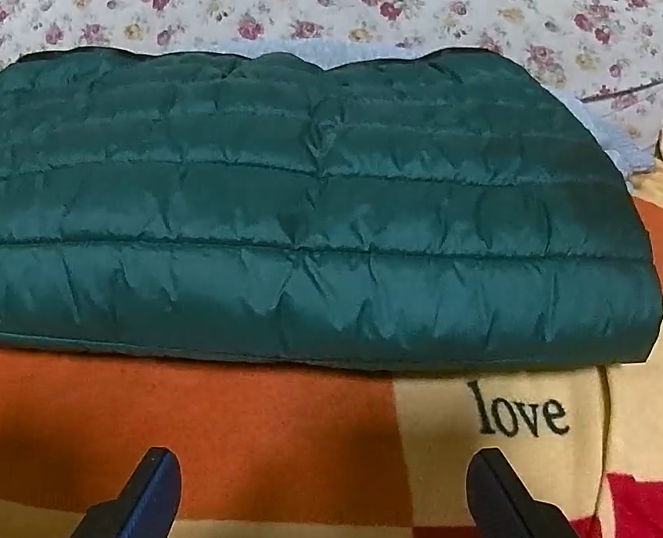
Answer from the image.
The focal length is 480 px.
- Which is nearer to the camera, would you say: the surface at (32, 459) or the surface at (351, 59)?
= surface at (32, 459)
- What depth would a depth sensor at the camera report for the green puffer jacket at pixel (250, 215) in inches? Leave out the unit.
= 7.5
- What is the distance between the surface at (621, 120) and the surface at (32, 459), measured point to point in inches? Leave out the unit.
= 24.8
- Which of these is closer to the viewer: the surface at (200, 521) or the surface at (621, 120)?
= surface at (200, 521)
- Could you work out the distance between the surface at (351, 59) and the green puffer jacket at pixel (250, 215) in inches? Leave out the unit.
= 12.6
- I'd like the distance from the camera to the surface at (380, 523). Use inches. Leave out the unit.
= 6.9
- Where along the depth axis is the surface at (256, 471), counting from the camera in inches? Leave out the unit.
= 7.5
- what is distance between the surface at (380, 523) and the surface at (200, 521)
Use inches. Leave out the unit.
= 2.9
